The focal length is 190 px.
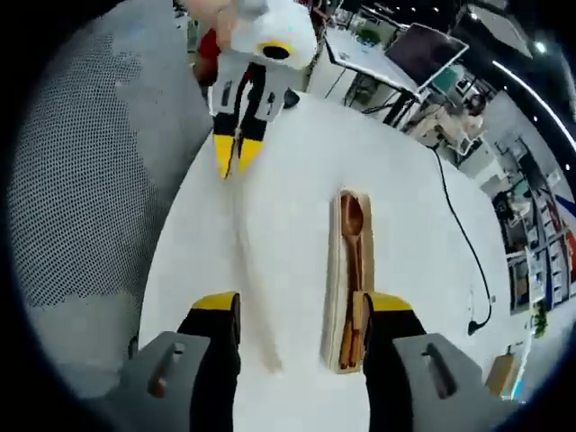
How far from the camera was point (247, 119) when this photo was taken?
176 mm

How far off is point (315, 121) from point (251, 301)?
1.113ft

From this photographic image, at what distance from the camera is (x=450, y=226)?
34.6 centimetres

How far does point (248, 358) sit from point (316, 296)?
0.339 ft

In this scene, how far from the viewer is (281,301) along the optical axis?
187mm

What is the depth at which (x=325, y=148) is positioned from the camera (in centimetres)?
32.1

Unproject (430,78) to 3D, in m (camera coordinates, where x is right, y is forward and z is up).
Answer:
(0.361, 0.321, 0.357)

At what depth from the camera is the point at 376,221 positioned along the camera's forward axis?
0.907ft

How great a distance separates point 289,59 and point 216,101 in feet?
0.254

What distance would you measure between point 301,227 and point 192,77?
0.889ft

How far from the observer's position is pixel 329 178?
0.945ft

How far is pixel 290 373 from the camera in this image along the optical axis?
14.8cm

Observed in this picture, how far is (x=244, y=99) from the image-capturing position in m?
0.335

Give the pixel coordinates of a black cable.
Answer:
(462, 233)

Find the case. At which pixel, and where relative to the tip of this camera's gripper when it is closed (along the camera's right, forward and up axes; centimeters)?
(335, 288), offset (3.1, 6.6, -2.9)

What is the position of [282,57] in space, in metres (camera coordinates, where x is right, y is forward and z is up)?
(-0.012, 0.116, 0.124)

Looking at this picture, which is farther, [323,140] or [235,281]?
[323,140]

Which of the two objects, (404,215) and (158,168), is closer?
(158,168)
